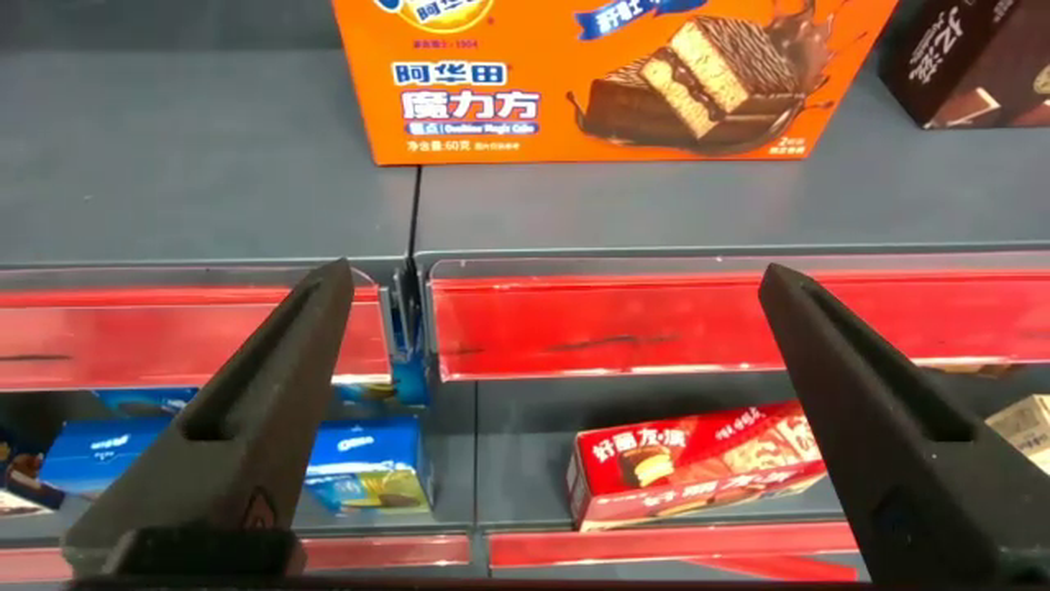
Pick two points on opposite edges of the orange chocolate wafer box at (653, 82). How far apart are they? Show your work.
Physical size ~ 17.6 cm
Edge pixels: (353, 82), (850, 82)
Size in pixels = 850 - 353 = 497 px
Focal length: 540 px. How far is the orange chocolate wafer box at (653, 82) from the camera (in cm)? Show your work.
Distance from the camera = focal length * physical size / size in pixels = 540 * 17.6 / 497 = 19.1 cm
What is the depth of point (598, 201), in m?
0.20
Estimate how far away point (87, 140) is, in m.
0.22
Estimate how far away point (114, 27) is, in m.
0.26
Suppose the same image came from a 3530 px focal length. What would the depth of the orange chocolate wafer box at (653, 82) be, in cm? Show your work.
Distance from the camera = focal length * physical size / size in pixels = 3530 * 17.6 / 497 = 125.0 cm
